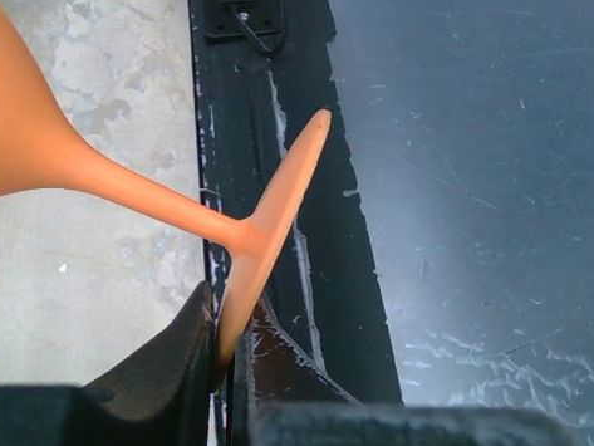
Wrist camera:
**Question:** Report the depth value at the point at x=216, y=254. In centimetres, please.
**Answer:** 37.2

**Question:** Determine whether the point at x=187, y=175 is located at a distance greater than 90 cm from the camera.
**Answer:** no

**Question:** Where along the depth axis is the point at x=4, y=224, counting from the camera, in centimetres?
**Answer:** 37.4

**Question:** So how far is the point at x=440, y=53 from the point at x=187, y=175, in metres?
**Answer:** 0.235

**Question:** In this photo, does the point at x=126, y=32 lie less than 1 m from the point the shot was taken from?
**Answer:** yes

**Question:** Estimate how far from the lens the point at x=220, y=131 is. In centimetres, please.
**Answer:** 41.5

